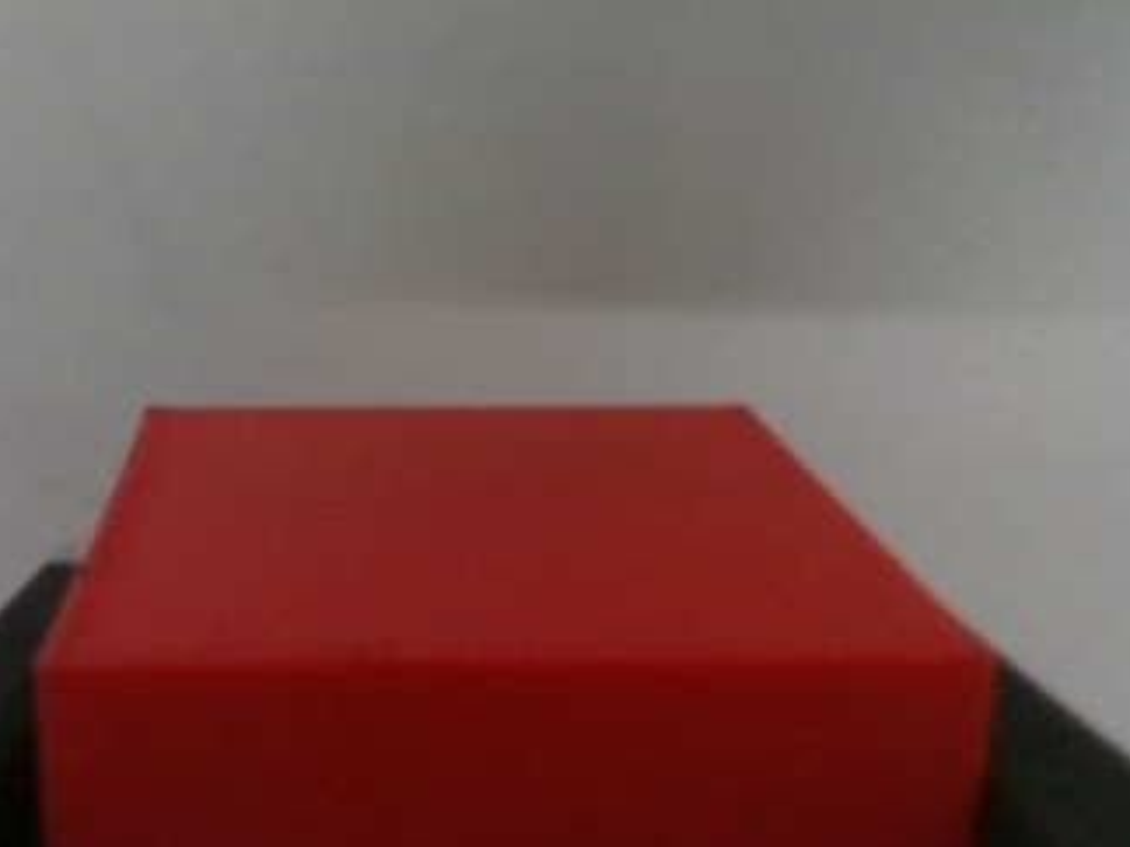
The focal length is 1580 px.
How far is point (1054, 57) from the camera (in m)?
0.182
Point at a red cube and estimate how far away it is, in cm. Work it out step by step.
Pixel: (495, 659)
Edge pixels: (40, 663), (991, 663)
Apparent size = 991 - 40 = 951 px
Actual size ≈ 5.6 cm
Depth = focal length × actual size / apparent size = 1580 × 5.6 / 951 = 9.3 cm
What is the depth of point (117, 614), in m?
0.093
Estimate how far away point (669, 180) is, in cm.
18.3
